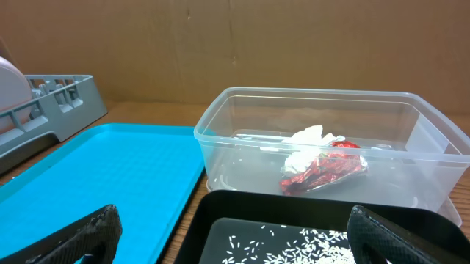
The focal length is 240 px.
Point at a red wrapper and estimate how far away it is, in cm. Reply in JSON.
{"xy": [335, 165], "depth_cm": 27.0}
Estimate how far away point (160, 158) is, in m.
0.438
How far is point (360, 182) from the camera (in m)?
0.281
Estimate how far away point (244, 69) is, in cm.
58.8
